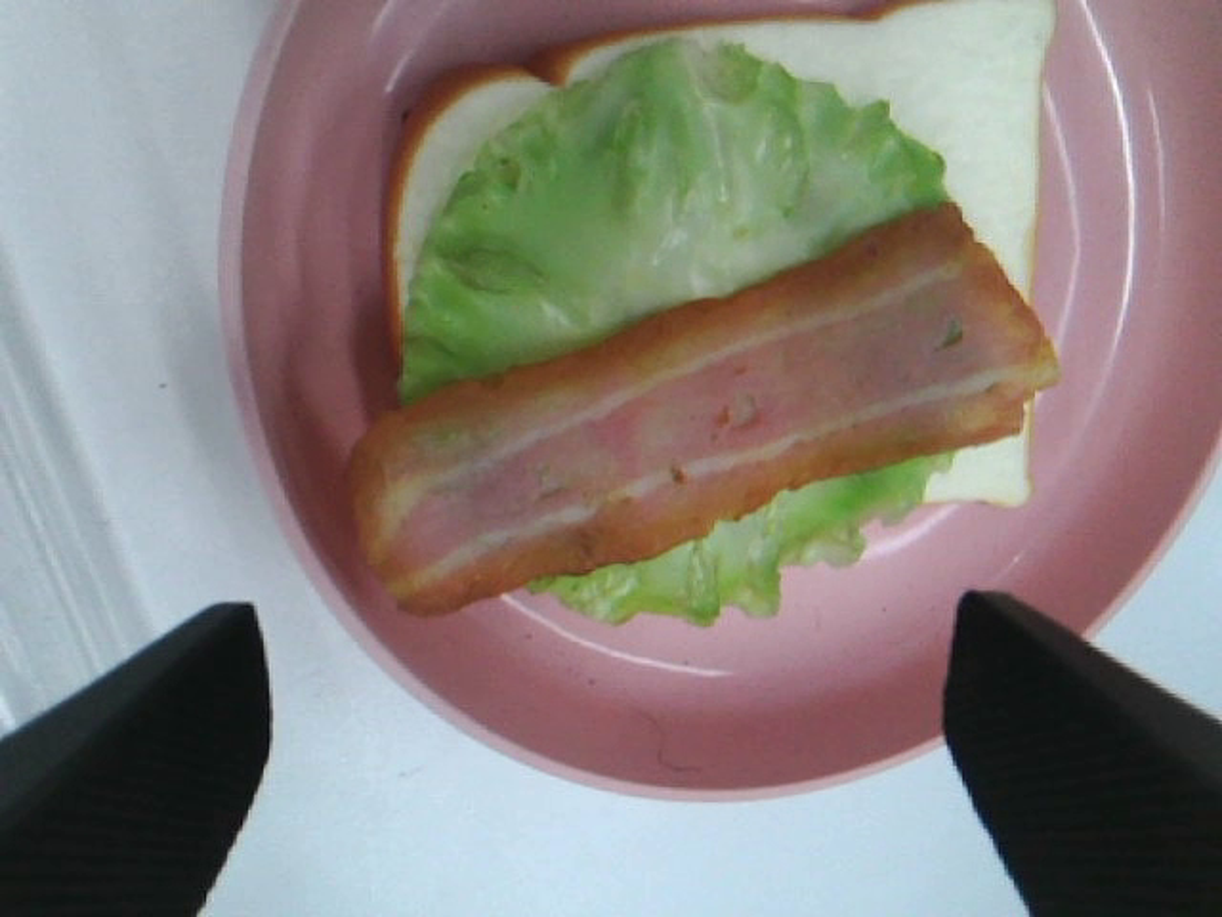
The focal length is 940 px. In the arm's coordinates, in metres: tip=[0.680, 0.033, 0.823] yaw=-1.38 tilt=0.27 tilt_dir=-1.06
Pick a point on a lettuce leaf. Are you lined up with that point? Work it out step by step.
Lettuce leaf: at (669, 180)
Going straight down, the gripper lands at: (528, 511)
Error right in the picture ≈ 0.026 m
Error up in the picture ≈ 0.058 m
Picture right, in the arm's axes = (cos(yaw), sin(yaw)) = (cos(-1.38), sin(-1.38)) = (0.190, -0.982)
Picture up, in the arm's axes = (-sin(yaw), cos(yaw)) = (0.982, 0.190)
Move = error right · picture right + error up · picture up = 0.026 · (0.190, -0.982) + 0.058 · (0.982, 0.190) = (0.062, -0.015) m
New position = tip + move = (0.680, 0.033) + (0.062, -0.015) = (0.742, 0.018) m
Distance to move = √(0.062² + (-0.015)²) = 0.064 m
Lined up (within 0.02 m)? 0.064 ≥ 0.02, so no
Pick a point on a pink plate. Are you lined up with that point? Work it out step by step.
Pink plate: at (816, 696)
Going straight down, the gripper lands at: (528, 511)
Error right in the picture ≈ 0.071 m
Error up in the picture ≈ -0.059 m
Picture right, in the arm's axes = (cos(yaw), sin(yaw)) = (cos(-1.38), sin(-1.38)) = (0.190, -0.982)
Picture up, in the arm's axes = (-sin(yaw), cos(yaw)) = (0.982, 0.190)
Move = error right · picture right + error up · picture up = 0.071 · (0.190, -0.982) + (-0.059) · (0.982, 0.190) = (-0.044, -0.081) m
New position = tip + move = (0.680, 0.033) + (-0.044, -0.081) = (0.636, -0.048) m
Distance to move = √((-0.044)² + (-0.081)²) = 0.092 m
Lined up (within 0.02 m)? 0.092 ≥ 0.02, so no
